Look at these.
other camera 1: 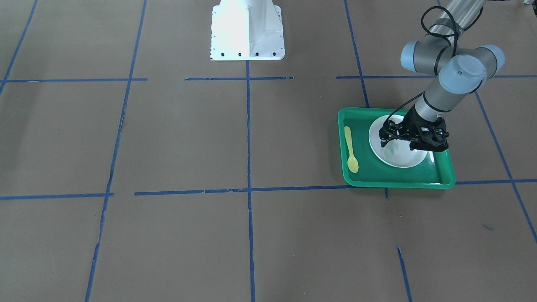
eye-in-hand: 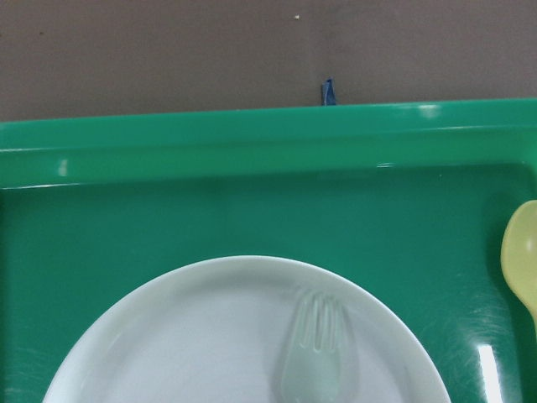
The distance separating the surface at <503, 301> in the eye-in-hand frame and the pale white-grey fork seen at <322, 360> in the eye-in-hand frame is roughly 99mm.
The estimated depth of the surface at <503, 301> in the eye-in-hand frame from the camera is 198mm.
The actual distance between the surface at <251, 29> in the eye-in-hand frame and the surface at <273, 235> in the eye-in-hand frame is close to 110mm.
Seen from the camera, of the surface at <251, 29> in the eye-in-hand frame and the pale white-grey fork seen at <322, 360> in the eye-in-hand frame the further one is the surface at <251, 29> in the eye-in-hand frame.
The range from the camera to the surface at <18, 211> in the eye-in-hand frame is 192mm.
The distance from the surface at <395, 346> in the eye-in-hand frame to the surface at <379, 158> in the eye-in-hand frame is 91mm.
